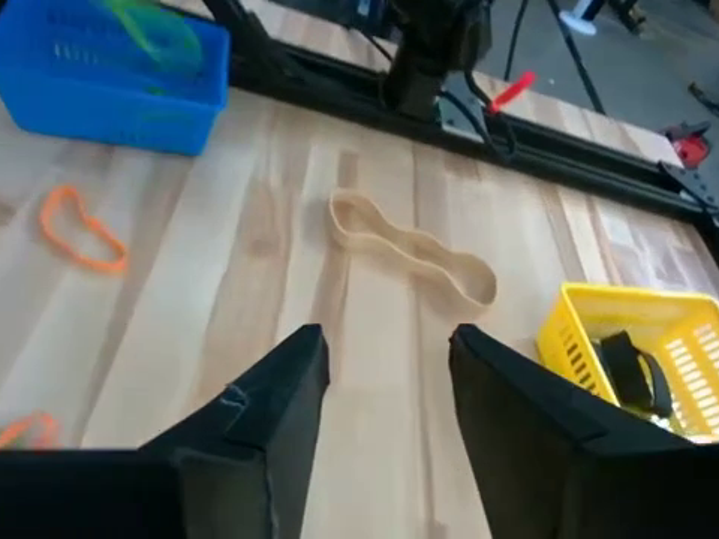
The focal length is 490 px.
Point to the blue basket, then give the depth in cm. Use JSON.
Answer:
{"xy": [113, 75], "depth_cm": 40.5}

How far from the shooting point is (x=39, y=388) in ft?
0.814

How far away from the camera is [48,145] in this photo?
0.344 m

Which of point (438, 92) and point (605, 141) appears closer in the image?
point (438, 92)

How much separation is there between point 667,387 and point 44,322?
1.375 ft

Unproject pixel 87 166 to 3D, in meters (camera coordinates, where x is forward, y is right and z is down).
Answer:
(0.344, -0.196, -0.074)

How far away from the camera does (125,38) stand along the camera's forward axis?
402mm

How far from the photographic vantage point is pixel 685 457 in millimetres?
45

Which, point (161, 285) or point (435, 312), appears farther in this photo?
point (435, 312)

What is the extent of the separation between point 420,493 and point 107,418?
17.6 cm

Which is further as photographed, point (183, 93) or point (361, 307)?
point (183, 93)

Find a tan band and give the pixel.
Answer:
[414, 250]

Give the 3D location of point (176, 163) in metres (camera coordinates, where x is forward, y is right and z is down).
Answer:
(0.373, -0.142, -0.082)

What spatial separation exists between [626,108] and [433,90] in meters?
2.887

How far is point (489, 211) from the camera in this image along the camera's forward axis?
0.457 meters

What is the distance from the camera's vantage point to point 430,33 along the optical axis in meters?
0.409

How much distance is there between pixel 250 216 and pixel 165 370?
0.446 ft

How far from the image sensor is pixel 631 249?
493mm

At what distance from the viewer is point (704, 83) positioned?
11.677ft
